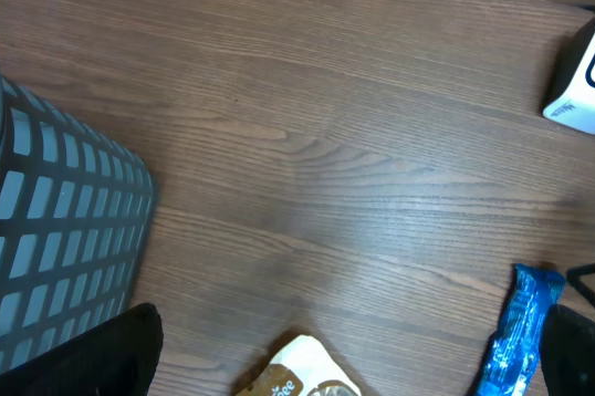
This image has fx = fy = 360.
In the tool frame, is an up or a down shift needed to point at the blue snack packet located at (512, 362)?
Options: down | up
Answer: down
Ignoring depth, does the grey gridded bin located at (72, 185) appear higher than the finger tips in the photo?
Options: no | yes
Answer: yes
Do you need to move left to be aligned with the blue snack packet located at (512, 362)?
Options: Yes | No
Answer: No
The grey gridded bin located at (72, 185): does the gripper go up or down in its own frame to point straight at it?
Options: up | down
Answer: down
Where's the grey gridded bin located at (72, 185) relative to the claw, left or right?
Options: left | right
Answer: left
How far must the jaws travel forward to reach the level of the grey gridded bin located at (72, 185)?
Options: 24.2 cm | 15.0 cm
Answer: 15.0 cm
